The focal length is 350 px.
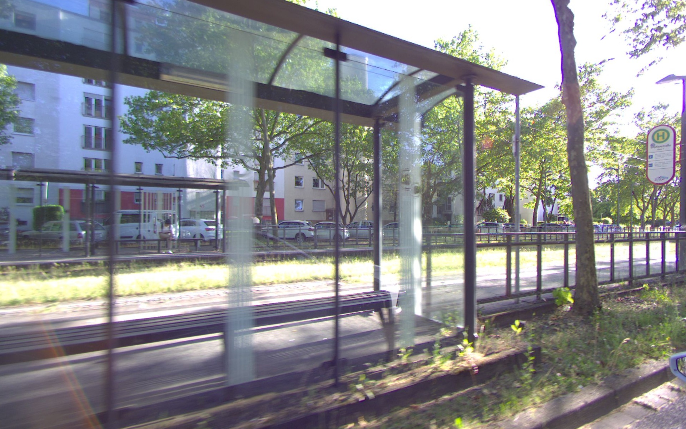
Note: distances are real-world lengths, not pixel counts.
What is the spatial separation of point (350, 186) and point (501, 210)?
3264 cm

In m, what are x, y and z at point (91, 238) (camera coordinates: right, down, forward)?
(-1.21, 0.10, 1.67)

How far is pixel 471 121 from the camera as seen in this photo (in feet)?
10.3

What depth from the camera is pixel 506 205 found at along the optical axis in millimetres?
65343

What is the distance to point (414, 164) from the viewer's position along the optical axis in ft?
10.4

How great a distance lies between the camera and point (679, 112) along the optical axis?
820cm

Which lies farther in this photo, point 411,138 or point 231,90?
point 411,138

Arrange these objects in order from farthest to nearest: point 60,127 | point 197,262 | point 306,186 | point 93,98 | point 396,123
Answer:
point 306,186 → point 60,127 → point 197,262 → point 396,123 → point 93,98

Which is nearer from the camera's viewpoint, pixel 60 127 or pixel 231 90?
pixel 231 90

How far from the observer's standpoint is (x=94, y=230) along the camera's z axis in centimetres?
174

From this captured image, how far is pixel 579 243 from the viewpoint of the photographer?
475 centimetres

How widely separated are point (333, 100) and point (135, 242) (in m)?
12.8

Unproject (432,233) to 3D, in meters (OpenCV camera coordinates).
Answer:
(1.00, 0.18, 4.03)

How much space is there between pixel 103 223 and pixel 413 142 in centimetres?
215

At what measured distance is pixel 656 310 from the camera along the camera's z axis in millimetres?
4936

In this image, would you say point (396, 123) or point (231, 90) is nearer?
point (231, 90)

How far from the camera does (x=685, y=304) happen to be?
5315 mm

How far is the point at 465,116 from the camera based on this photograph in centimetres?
310

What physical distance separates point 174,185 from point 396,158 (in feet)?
41.2

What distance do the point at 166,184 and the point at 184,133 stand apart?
9214mm

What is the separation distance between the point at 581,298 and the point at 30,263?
38.4ft

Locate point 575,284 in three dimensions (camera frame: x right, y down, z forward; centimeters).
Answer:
(311, 88, 476)

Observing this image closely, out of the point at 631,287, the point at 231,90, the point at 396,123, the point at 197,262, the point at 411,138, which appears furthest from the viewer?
the point at 197,262
